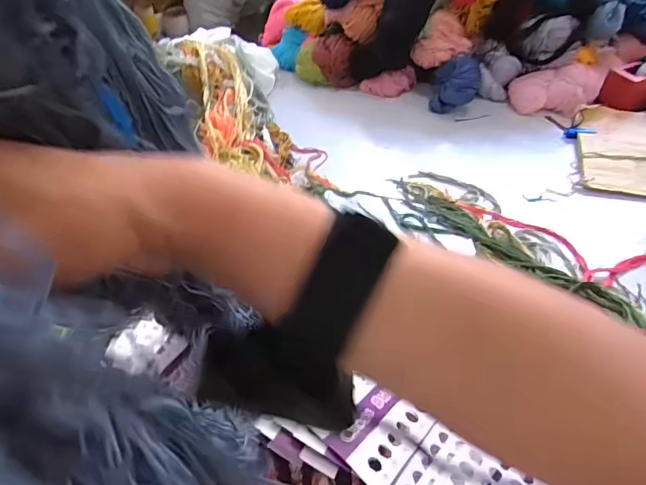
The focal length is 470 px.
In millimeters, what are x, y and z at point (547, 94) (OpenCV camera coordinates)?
(413, -271, 855)

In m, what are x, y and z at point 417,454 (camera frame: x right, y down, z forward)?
(0.074, 0.165, 0.363)

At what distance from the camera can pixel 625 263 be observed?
606 mm

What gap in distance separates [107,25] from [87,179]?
0.055 metres

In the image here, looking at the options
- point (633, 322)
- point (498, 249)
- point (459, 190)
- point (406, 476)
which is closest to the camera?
point (406, 476)

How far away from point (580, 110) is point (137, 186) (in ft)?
2.827

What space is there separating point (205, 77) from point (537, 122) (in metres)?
0.584

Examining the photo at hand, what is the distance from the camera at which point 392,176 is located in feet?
2.433

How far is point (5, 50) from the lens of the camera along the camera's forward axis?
5.71 inches

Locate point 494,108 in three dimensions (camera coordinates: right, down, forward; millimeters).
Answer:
(319, -251, 869)

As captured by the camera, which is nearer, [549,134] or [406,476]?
[406,476]

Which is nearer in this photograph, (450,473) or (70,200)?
(70,200)

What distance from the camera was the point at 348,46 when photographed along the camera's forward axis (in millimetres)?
899

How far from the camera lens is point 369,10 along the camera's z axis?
894 mm

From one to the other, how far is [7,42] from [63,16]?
0.018m

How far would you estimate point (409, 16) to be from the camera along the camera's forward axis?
2.772ft

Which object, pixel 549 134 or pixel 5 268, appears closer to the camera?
pixel 5 268

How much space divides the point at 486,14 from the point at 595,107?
0.840 feet

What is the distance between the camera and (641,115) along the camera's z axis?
2.610 feet

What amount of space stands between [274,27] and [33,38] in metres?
1.054

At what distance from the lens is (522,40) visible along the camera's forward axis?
2.800ft

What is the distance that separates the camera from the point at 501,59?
868 mm

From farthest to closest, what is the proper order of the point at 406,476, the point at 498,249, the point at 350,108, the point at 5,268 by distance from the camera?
the point at 350,108 → the point at 498,249 → the point at 406,476 → the point at 5,268
